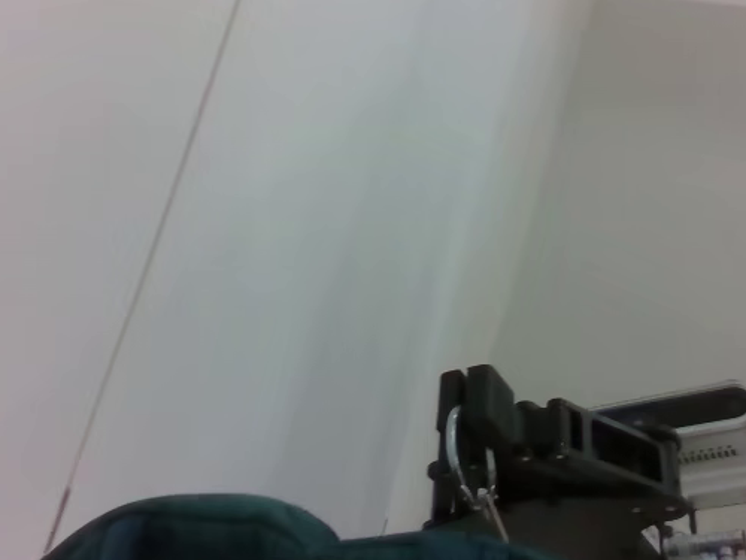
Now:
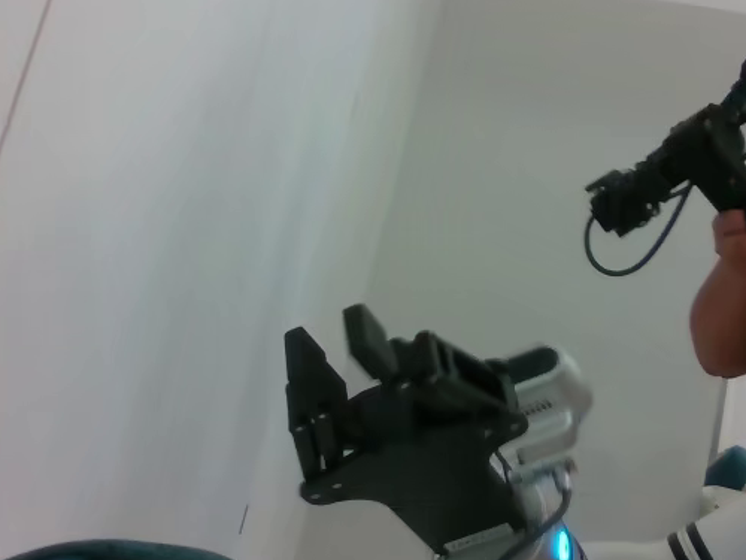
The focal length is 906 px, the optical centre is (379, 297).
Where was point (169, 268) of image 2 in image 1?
[323, 286]
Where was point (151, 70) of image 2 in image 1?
[312, 100]
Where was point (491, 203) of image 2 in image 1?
[637, 224]
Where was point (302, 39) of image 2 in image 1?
[450, 65]
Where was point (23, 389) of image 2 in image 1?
[194, 396]
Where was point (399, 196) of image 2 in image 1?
[541, 217]
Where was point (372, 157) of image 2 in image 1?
[515, 179]
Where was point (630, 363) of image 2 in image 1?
out of view
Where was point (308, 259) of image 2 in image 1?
[451, 279]
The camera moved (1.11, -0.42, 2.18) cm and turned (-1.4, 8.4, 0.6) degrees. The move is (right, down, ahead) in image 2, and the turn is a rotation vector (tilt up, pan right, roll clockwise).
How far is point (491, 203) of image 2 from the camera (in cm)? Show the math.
Match in image 1: (637, 224)
Lens distortion: small
Without the rotation = (637, 224) rotated by (1.4, -8.4, -0.6) degrees = (498, 202)
Parallax in x = 498 - 491 = 7 px, too small to triangulate
Depth ~ 165.6 cm
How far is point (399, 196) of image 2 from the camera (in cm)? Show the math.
Match in image 1: (541, 217)
Lens distortion: small
Without the rotation = (541, 217) rotated by (1.4, -8.4, -0.6) degrees = (406, 195)
Parallax in x = 406 - 399 = 7 px, too small to triangulate
Depth ~ 166.5 cm
